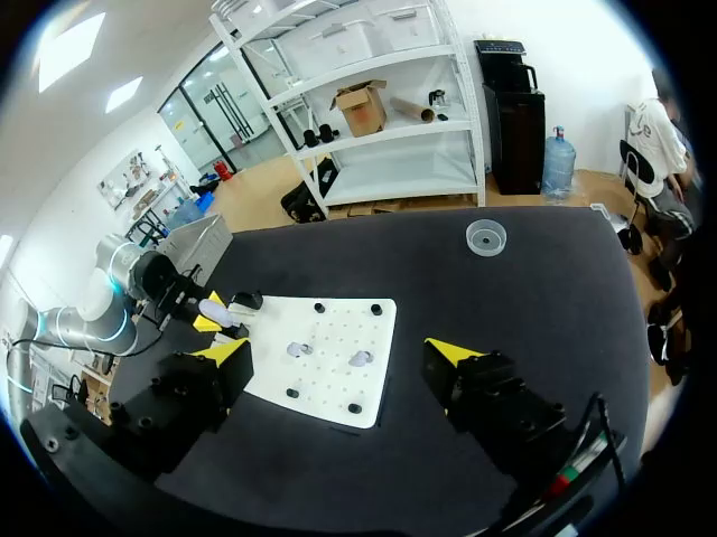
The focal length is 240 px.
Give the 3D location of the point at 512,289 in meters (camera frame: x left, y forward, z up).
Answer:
(-0.206, 0.237, -0.035)

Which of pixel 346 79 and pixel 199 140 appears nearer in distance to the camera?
pixel 346 79

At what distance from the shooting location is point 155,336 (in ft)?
1.475

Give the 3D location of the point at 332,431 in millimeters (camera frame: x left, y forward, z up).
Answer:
(14, 211, -187)

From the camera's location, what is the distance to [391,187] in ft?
4.948

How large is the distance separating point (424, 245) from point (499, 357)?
0.279 m

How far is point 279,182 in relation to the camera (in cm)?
268.0

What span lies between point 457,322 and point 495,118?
4.678 ft

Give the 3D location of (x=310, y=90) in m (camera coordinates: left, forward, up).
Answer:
(0.249, 1.402, 1.262)

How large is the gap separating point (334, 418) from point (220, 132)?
4.517 meters

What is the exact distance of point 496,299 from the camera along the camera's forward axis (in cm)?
23.9

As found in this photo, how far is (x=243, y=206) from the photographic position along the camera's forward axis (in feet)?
8.787

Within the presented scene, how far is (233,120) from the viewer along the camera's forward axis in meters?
3.113

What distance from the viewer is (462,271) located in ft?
0.928

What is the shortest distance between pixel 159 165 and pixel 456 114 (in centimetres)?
471.0

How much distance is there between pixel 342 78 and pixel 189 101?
3.443 meters

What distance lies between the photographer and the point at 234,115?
3.036 m

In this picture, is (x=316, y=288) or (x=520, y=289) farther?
(x=316, y=288)

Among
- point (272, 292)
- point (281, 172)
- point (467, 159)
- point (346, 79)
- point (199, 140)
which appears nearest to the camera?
point (272, 292)

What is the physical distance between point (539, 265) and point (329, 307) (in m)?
0.295

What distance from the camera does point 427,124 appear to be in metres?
1.015

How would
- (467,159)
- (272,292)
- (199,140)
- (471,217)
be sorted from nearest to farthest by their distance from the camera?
(471,217) < (272,292) < (467,159) < (199,140)

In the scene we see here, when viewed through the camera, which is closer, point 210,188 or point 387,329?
point 387,329
